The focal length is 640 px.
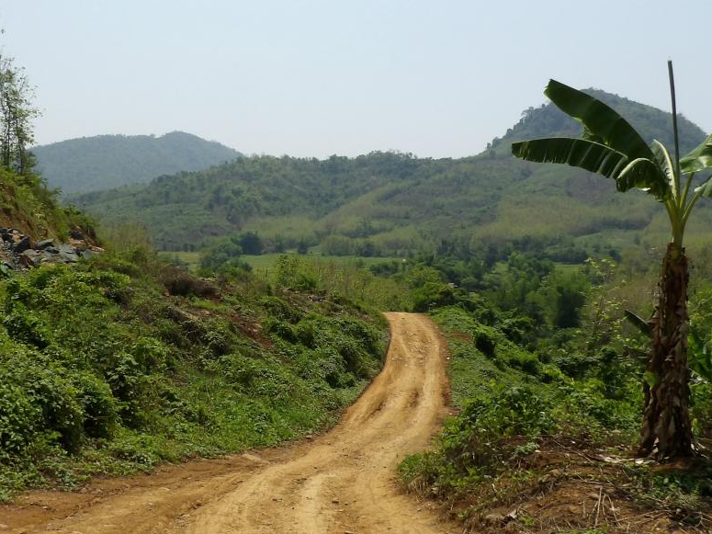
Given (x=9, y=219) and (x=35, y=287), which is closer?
(x=35, y=287)

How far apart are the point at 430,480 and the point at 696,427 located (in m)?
4.02

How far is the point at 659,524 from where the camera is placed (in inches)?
294

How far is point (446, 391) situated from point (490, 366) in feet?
23.2

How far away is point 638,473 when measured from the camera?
8.57m

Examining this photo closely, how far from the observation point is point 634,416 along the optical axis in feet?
42.0

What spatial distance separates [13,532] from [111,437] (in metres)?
4.88

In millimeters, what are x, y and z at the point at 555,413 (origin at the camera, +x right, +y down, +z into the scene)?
(3157, 2349, 10690)

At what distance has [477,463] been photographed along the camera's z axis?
33.0 ft

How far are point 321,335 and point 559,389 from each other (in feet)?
49.2

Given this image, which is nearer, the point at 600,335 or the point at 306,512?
the point at 306,512

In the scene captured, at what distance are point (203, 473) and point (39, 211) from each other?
2511 cm

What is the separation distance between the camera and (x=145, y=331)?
18456 mm

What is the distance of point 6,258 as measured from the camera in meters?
21.9

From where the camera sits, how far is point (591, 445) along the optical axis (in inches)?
389

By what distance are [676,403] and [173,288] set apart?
20726mm

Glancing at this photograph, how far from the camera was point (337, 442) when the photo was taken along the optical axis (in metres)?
16.9

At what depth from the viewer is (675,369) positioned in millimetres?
8889

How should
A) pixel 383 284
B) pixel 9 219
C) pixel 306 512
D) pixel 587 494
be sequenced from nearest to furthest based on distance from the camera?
pixel 587 494
pixel 306 512
pixel 9 219
pixel 383 284

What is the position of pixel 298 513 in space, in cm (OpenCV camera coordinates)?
(-89, 372, 961)

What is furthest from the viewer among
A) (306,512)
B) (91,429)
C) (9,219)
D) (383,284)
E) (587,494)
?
(383,284)

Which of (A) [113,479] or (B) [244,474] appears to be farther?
(B) [244,474]

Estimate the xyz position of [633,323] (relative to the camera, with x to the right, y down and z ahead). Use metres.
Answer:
(5.83, 1.22, 14.36)
